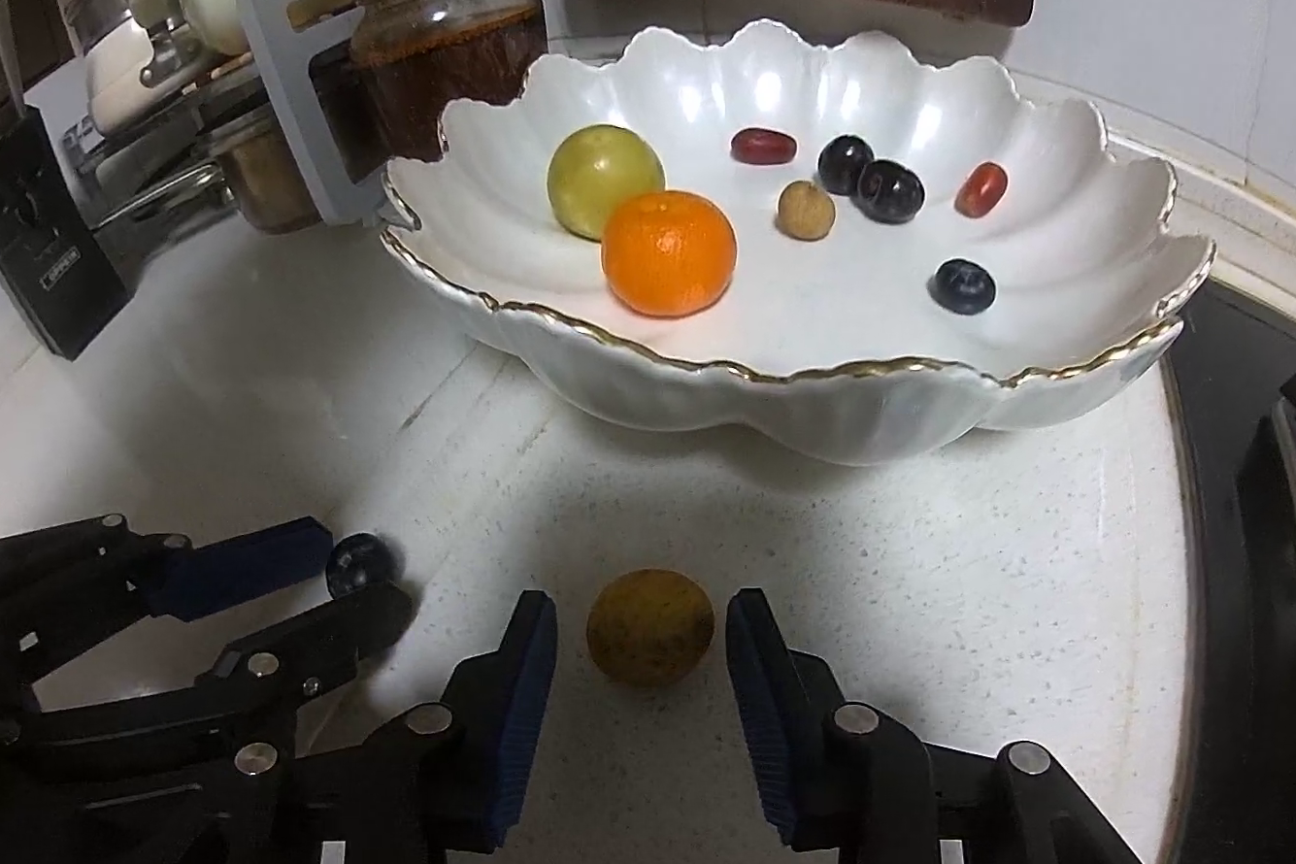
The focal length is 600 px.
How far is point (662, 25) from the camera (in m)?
0.31
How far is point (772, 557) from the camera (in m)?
0.15
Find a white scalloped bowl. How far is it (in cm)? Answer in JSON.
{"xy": [826, 416], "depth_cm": 10.4}
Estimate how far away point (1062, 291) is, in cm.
17.0
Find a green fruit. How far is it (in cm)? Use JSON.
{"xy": [605, 178], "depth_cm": 21.3}
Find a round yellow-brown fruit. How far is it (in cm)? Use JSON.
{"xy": [649, 629], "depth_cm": 11.8}
